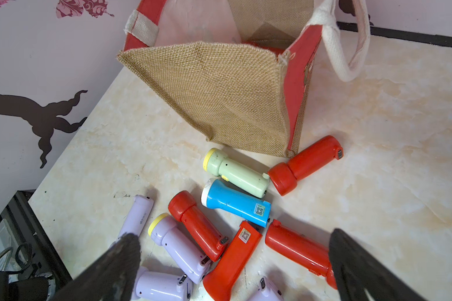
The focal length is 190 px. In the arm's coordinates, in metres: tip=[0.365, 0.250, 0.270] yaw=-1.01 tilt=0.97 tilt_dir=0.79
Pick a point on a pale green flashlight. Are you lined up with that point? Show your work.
Pale green flashlight: pixel (218, 164)
Where the gripper would land if lowered vertically: (281, 240)
Offset right in the image ≈ -0.099 m
Offset up in the image ≈ 0.112 m
Image right, in the arm's axes = (cos(yaw), sin(yaw)) = (cos(-1.01), sin(-1.01)) = (0.532, -0.847)
Image up, in the arm's axes = (-sin(yaw), cos(yaw)) = (0.847, 0.532)
Move = offset right × image right + offset up × image up = -0.099 × (0.532, -0.847) + 0.112 × (0.847, 0.532) = (0.042, 0.143) m
New position = tip + move = (0.365, 0.250) + (0.042, 0.143) = (0.407, 0.393) m
Distance to move = √(0.042² + 0.143²) = 0.149 m
Lined up (within 0.02 m)? 0.149 ≥ 0.02, so no
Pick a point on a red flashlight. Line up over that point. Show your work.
Red flashlight: pixel (184, 209)
Where the gripper would land if lowered vertically: (281, 240)
Offset right in the image ≈ -0.164 m
Offset up in the image ≈ 0.044 m
Image right, in the arm's axes = (cos(yaw), sin(yaw)) = (cos(-1.01), sin(-1.01)) = (0.532, -0.847)
Image up, in the arm's axes = (-sin(yaw), cos(yaw)) = (0.847, 0.532)
Move = offset right × image right + offset up × image up = -0.164 × (0.532, -0.847) + 0.044 × (0.847, 0.532) = (-0.050, 0.162) m
New position = tip + move = (0.365, 0.250) + (-0.050, 0.162) = (0.315, 0.412) m
Distance to move = √((-0.050)² + 0.162²) = 0.170 m
Lined up before the move (within 0.02 m)? 0.170 ≥ 0.02, so no
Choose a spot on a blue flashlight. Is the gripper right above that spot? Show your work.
Blue flashlight: pixel (220, 197)
Where the gripper would land if lowered vertically: (281, 240)
Offset right in the image ≈ -0.094 m
Offset up in the image ≈ 0.059 m
Image right, in the arm's axes = (cos(yaw), sin(yaw)) = (cos(-1.01), sin(-1.01)) = (0.532, -0.847)
Image up, in the arm's axes = (-sin(yaw), cos(yaw)) = (0.847, 0.532)
Move = offset right × image right + offset up × image up = -0.094 × (0.532, -0.847) + 0.059 × (0.847, 0.532) = (0.000, 0.111) m
New position = tip + move = (0.365, 0.250) + (0.000, 0.111) = (0.365, 0.361) m
Distance to move = √(0.000² + 0.111²) = 0.111 m
Lined up (within 0.02 m)? 0.111 ≥ 0.02, so no
